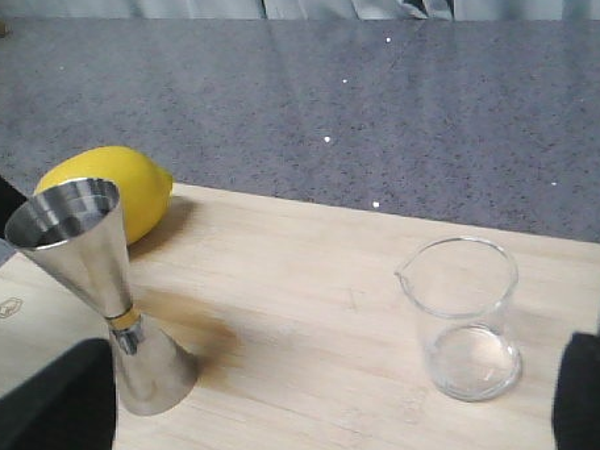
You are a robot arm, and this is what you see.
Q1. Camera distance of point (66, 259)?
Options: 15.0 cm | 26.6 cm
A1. 26.6 cm

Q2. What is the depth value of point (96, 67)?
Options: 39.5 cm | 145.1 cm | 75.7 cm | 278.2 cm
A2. 75.7 cm

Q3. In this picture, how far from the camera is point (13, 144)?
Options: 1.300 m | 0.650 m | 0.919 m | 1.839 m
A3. 0.650 m

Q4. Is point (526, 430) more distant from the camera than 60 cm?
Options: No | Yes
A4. No

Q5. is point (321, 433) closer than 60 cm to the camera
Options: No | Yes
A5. Yes

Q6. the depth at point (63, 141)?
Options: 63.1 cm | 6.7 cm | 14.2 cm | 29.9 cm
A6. 63.1 cm

